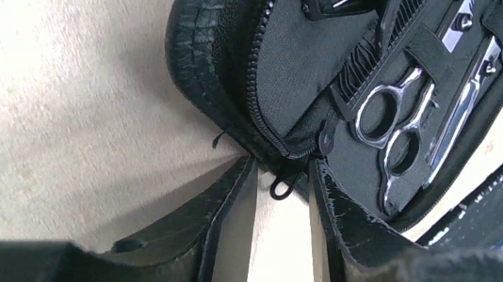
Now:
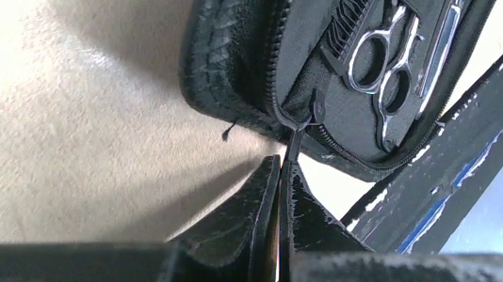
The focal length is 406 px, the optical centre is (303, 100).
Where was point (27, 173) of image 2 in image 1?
hidden
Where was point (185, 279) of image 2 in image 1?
on the gripper
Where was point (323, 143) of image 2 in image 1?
hidden
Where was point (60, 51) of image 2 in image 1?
[97, 155]
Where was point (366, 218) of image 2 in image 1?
out of view
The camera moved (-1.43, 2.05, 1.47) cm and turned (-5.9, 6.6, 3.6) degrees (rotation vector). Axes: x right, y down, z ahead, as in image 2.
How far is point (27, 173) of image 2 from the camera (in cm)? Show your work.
Same point in image 1: hidden, so can't triangulate
Depth by eye ≈ 9.9 cm
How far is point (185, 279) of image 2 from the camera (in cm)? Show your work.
Same point in image 1: it moves with the camera, so can't triangulate
Depth by eye ≈ 3.6 cm
